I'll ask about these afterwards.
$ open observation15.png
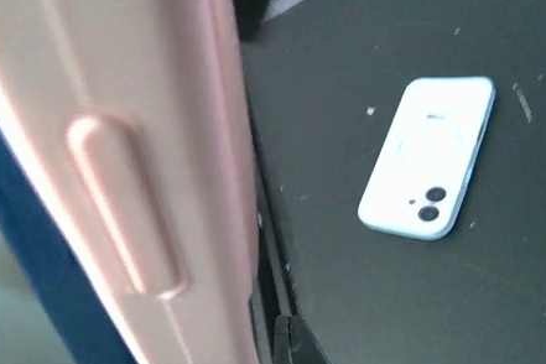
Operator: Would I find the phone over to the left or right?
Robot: right
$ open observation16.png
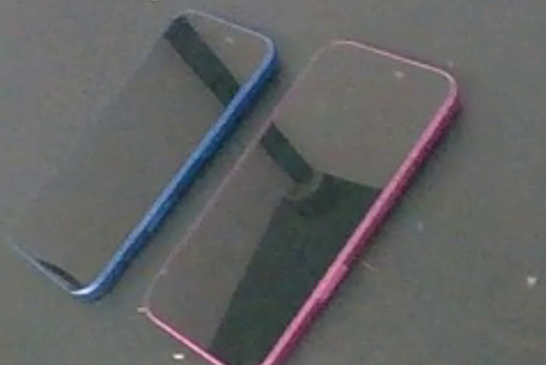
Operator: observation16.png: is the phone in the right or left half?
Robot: right
